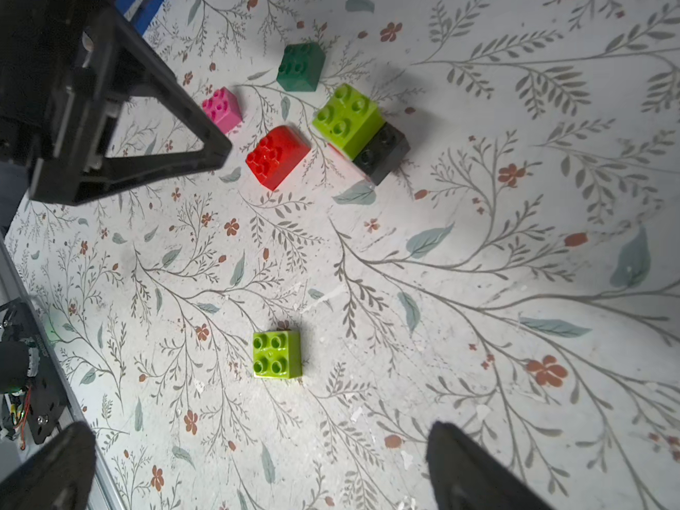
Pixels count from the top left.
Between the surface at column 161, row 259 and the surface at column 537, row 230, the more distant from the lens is the surface at column 161, row 259.
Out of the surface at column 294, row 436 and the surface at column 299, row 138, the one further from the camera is the surface at column 299, row 138.
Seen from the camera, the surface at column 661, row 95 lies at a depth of 223 millimeters.
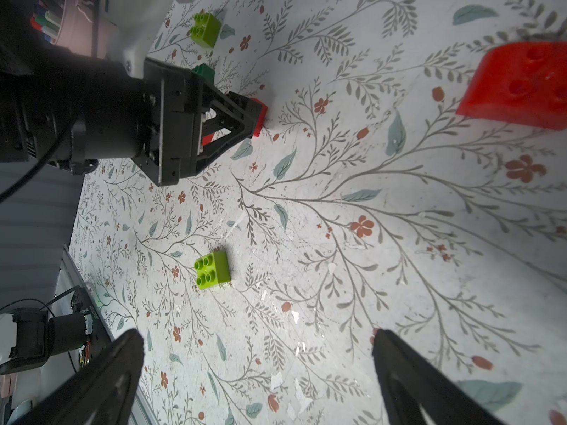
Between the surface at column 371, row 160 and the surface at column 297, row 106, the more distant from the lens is the surface at column 297, row 106.
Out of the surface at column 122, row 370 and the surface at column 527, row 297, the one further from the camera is the surface at column 527, row 297.
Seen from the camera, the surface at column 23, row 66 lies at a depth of 104 millimeters.
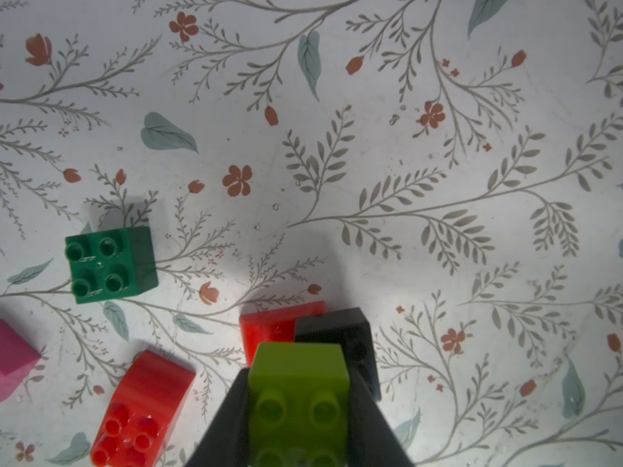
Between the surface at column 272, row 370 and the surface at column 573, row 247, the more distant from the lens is the surface at column 573, row 247.
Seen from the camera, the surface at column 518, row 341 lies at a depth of 149 millimeters.
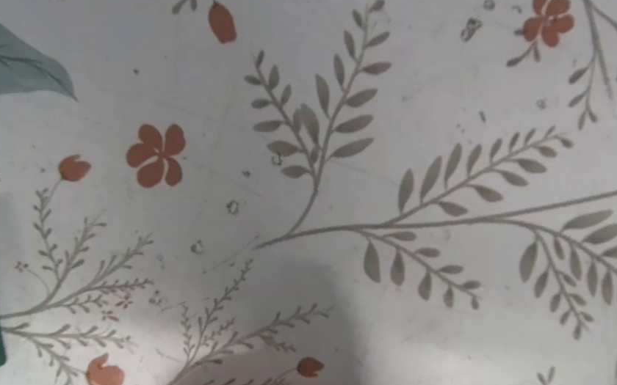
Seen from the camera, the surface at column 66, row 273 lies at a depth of 131 millimeters.
